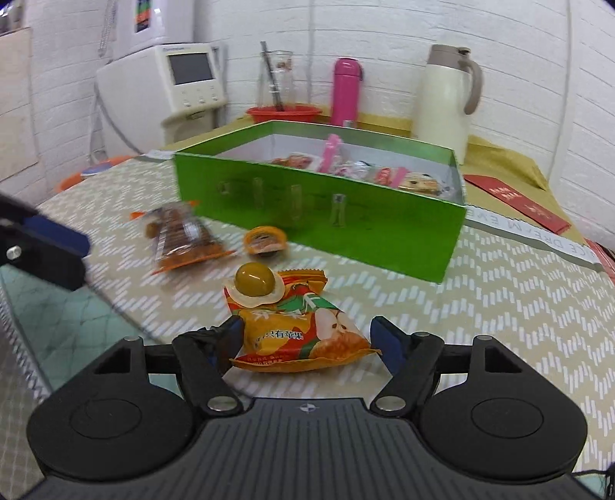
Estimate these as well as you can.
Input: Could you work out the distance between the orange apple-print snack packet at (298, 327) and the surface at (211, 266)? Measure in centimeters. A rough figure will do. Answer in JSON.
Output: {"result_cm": 12}
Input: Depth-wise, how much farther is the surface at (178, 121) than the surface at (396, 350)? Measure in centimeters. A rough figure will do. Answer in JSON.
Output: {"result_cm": 58}
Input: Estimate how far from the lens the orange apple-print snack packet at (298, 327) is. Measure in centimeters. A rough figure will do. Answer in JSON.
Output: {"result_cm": 13}
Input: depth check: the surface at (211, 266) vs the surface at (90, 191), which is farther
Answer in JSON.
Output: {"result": "surface at (90, 191)"}
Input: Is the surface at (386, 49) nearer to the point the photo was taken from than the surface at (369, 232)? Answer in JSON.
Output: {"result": false}
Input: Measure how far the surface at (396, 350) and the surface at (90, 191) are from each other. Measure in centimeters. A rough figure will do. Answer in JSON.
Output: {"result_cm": 50}
